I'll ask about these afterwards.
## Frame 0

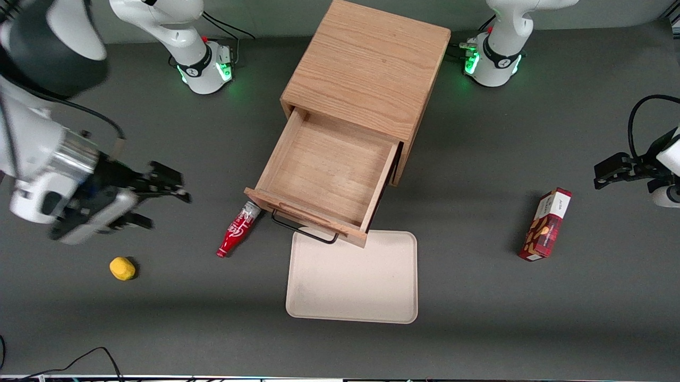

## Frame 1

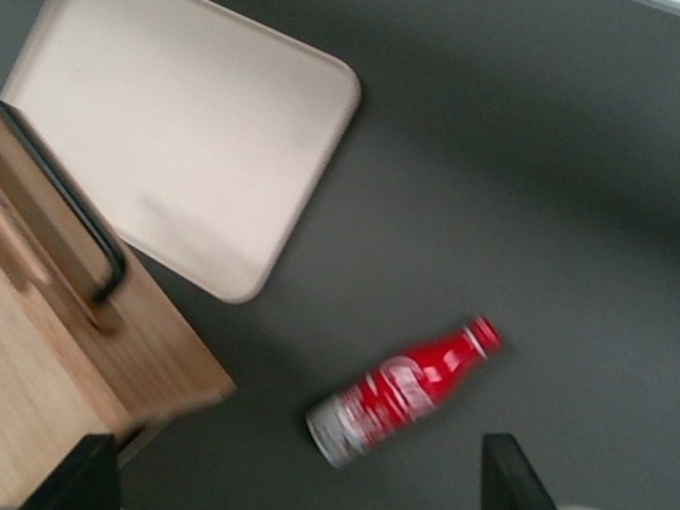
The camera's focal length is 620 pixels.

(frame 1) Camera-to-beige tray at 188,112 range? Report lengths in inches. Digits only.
25.3
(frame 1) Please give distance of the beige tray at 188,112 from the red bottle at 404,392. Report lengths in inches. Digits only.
14.1
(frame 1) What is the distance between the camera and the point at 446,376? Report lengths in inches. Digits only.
21.5
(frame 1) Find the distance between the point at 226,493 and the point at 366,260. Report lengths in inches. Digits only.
10.7
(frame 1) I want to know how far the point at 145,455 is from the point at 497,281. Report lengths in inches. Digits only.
15.7
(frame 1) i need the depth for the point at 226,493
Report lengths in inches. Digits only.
24.5
